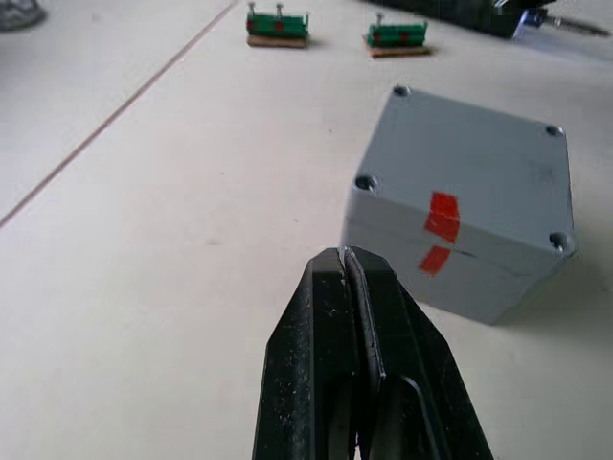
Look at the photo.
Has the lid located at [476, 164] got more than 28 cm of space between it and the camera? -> no
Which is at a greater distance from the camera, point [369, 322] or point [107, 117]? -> Point [107, 117], by depth.
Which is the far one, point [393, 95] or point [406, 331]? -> It would be point [393, 95].
